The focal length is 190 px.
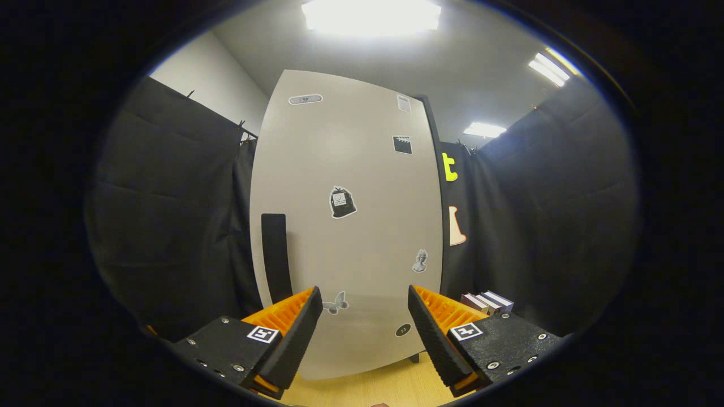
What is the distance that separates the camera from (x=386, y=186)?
11.95 inches

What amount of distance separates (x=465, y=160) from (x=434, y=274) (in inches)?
50.69

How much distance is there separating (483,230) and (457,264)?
294 mm

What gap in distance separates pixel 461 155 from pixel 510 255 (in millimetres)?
957

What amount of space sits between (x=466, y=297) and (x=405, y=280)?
1.396 ft

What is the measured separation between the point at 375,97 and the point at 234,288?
3.801 ft

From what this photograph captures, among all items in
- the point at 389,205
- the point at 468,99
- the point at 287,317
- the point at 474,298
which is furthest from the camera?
the point at 468,99

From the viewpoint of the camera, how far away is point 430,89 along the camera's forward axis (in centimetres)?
182.1

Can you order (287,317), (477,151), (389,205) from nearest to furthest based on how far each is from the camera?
(287,317), (389,205), (477,151)

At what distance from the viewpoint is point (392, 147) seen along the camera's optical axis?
0.321 metres

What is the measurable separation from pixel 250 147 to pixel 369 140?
40.95 inches

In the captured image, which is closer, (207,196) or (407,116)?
(407,116)

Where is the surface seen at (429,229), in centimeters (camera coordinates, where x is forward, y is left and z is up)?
(33.7, -12.9, -4.9)

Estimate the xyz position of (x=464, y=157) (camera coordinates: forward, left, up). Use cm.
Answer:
(126.6, -83.0, 46.8)

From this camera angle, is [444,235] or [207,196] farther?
[207,196]

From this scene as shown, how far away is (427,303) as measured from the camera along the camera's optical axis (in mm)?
97

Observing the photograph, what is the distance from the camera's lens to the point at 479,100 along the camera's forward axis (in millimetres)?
1765

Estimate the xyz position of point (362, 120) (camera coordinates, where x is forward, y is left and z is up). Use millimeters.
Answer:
(298, 1, 182)

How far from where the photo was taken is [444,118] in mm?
2465

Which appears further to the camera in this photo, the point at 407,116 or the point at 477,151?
the point at 477,151

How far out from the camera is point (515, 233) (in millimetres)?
739

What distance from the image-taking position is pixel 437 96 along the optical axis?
1.958 meters

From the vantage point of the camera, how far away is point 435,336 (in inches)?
2.46
